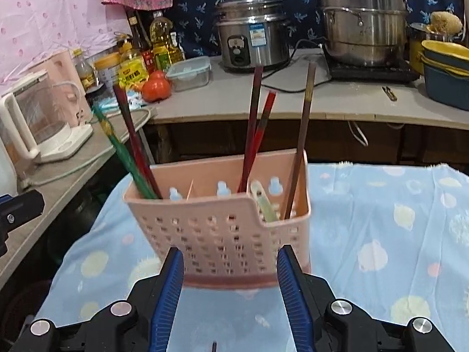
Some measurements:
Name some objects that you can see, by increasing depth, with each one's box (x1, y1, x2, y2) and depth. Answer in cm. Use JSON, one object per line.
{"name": "pink plastic basket", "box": [123, 150, 311, 289], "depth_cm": 28.1}
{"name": "wooden chopstick", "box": [112, 83, 163, 199], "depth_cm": 30.5}
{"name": "clear plastic container", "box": [166, 56, 212, 92], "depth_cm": 83.2}
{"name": "clear plastic container", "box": [94, 52, 121, 87], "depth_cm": 86.0}
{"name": "cooking oil bottle", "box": [149, 10, 183, 71], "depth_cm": 96.1}

